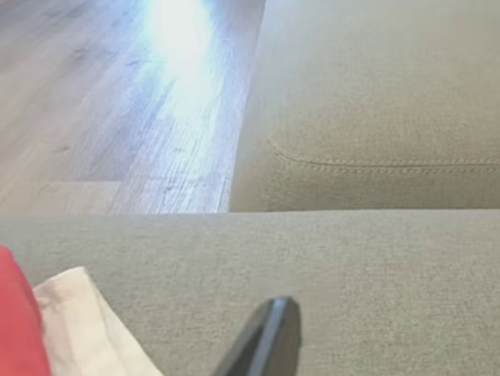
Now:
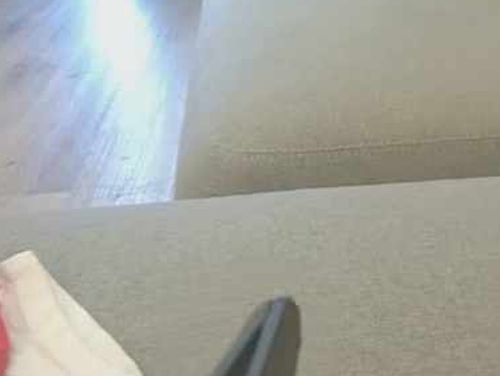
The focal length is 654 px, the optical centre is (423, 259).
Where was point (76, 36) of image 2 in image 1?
[138, 24]
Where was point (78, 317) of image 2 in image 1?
[129, 351]
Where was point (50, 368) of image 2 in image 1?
out of view
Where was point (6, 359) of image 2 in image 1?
out of view
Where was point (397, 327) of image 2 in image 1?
out of view
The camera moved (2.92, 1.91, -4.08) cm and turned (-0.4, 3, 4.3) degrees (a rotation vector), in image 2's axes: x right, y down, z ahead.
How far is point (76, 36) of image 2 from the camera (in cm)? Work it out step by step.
In image 1: (138, 24)
Lens distortion: small
With the camera's turn undone = (138, 24) rotated by (0.4, -3, -4.3) degrees = (78, 37)
Shift in x = 78 − 76 = 2 px, too small to triangulate
Estimated depth ≈ 212.2 cm
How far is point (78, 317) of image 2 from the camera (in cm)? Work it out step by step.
In image 1: (129, 351)
Lens distortion: small
With the camera's turn undone = (129, 351) rotated by (0.4, -3, -4.3) degrees = (95, 372)
Shift in y = 372 − 317 = 55 px
Pixels from centre = 372 − 259 = 113 px
Depth = (focal length × move down − pixels from centre × move ahead) / shift = (654 × 1.91 − 113 × (-4.08)) / 55 = (1249.14 − (-461.04)) / 55 = 1710.18 / 55 = 31.1 cm
